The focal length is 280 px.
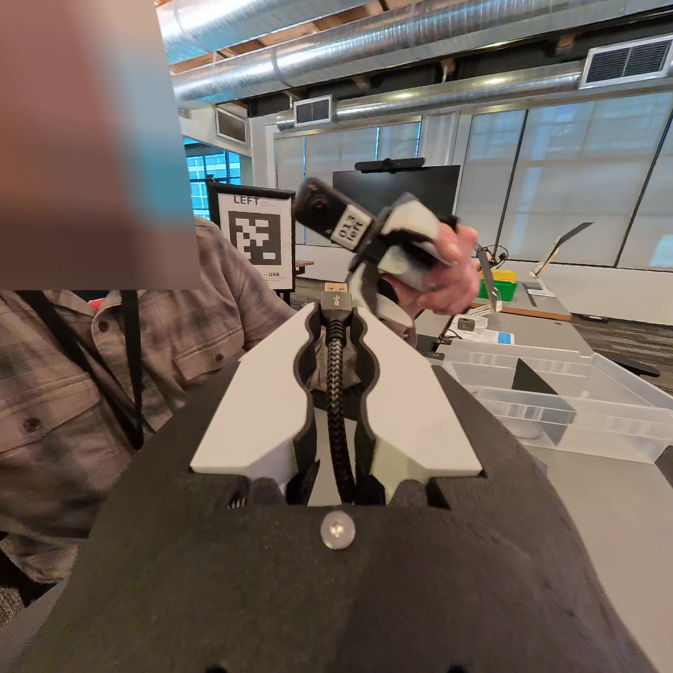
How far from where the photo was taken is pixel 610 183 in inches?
147.92

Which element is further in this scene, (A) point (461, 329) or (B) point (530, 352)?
(A) point (461, 329)

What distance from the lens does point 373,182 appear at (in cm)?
366.3

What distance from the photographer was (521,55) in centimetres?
351.0

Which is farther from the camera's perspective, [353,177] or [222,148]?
[222,148]

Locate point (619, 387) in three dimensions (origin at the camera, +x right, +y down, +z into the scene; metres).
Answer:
(0.503, 0.091, 0.502)

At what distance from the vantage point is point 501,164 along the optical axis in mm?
4215

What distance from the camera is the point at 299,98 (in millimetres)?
4600

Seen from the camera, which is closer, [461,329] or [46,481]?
[46,481]

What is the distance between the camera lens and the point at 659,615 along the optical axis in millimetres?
254

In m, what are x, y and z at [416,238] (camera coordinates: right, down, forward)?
(0.051, -0.062, 0.180)

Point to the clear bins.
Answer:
(582,411)

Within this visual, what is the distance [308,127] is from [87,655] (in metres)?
5.799

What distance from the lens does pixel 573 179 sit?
3.912 m

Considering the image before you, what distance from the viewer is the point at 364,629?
3.9 centimetres

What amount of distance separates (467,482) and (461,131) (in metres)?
5.564

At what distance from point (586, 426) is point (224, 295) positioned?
58.5cm

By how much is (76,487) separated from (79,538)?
0.403ft
